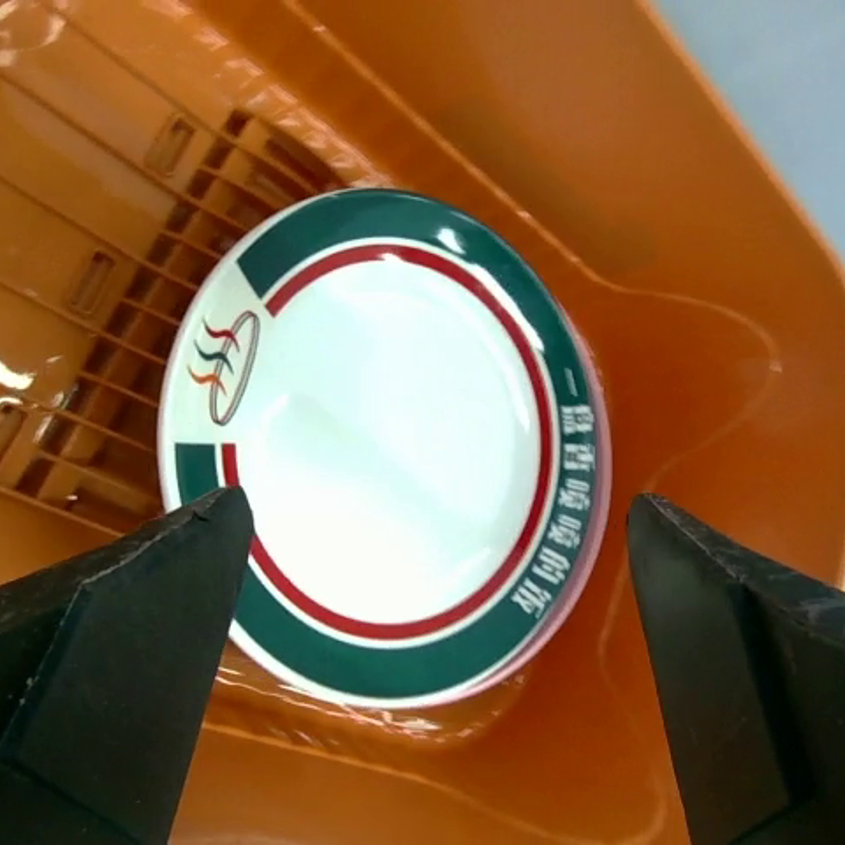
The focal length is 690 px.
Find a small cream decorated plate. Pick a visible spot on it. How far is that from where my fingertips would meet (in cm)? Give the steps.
Where the fingertips would meet: pixel (435, 507), depth ~ 14.9 cm
Small cream decorated plate: pixel (377, 370), depth ~ 28.2 cm
Forward = object depth - fingertip depth = 28.2 - 14.9 = 13.3 cm
Right of the fingertips ~ -2.8 cm
Down from the fingertips ~ -4.1 cm
Total distance = sqrt(forward**2 + right**2 + down**2) = sqrt(13.3**2 + (-2.8)**2 + (-4.1)**2) = 14.2 cm
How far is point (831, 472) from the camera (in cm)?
30.6
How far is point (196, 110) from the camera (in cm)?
27.3
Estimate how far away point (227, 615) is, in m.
0.138
